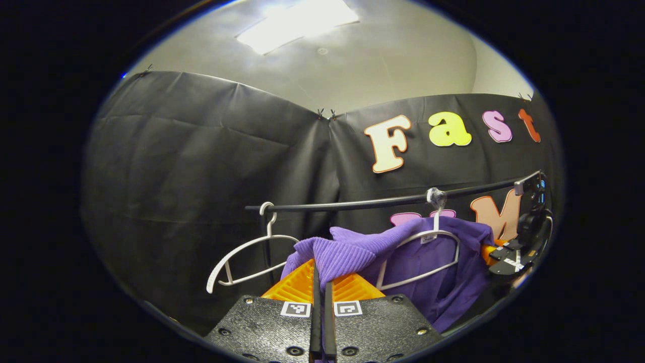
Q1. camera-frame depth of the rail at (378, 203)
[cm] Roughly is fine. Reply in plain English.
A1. In this image, the depth of the rail at (378, 203) is roughly 27cm.

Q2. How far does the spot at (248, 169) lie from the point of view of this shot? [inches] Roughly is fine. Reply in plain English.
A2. The range from the camera to the spot at (248, 169) is 22in.

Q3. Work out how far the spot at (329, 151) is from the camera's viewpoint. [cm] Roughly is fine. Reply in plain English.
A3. The estimated depth of the spot at (329, 151) from the camera is 97cm.

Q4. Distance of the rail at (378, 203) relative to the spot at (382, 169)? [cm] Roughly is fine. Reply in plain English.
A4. distance from the spot at (382, 169) to the rail at (378, 203) is roughly 55cm

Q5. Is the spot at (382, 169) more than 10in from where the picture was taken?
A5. yes

